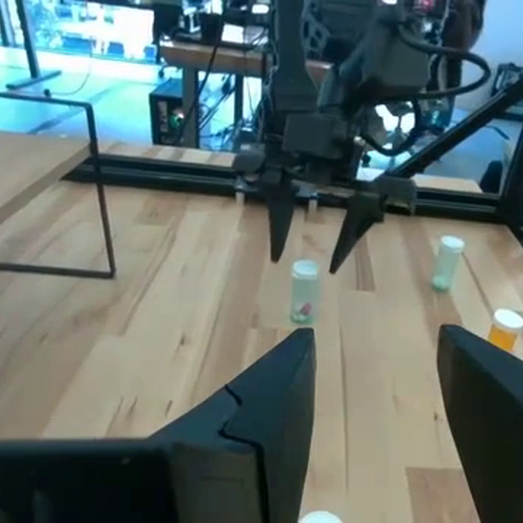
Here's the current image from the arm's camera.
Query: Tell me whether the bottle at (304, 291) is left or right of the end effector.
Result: Left.
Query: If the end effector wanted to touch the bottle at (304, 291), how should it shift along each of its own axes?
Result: 1.5 inches left, 4.7 inches down, 12.5 inches forward.
